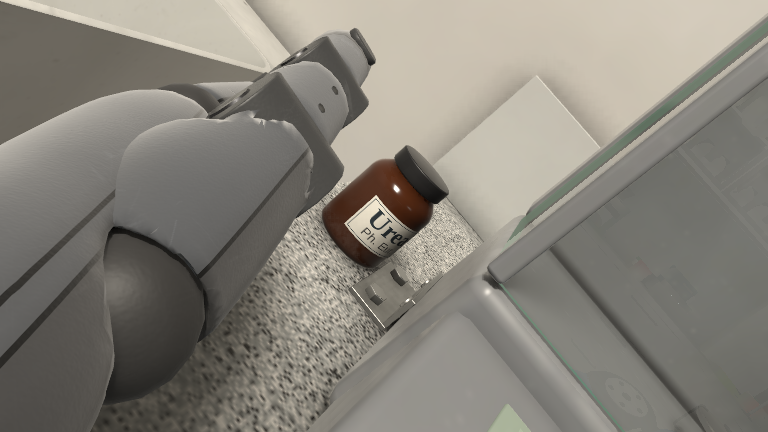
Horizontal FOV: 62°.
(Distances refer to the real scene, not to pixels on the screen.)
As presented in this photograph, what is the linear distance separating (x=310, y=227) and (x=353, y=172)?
0.442 metres

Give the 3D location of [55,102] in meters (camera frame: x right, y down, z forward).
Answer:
(-0.235, -0.081, 0.458)

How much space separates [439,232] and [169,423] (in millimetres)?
422

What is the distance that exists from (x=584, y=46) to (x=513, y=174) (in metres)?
0.162

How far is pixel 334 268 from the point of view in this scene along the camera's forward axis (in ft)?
1.113

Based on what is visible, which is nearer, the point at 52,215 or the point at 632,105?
the point at 52,215

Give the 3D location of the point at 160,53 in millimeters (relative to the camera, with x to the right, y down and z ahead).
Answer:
(-171, -124, 490)

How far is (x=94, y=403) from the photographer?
0.236 ft

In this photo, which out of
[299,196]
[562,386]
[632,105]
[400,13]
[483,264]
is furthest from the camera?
[400,13]

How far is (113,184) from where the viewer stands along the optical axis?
0.290 ft

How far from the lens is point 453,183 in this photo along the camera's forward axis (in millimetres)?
717

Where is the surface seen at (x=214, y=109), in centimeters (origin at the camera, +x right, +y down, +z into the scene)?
(-3.3, -2.1, 12.3)

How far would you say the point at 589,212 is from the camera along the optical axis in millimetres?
193

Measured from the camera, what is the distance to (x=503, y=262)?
0.661 feet

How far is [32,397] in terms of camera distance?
63mm

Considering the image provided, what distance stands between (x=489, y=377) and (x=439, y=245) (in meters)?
0.355

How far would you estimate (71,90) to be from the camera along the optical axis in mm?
457

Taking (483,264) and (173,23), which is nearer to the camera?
(483,264)

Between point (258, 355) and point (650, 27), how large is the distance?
2.021ft

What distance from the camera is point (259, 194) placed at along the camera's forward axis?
0.333ft

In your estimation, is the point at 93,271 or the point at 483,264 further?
the point at 483,264

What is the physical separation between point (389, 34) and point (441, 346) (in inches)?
24.63

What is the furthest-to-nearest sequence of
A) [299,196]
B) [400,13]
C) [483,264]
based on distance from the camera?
[400,13] → [483,264] → [299,196]
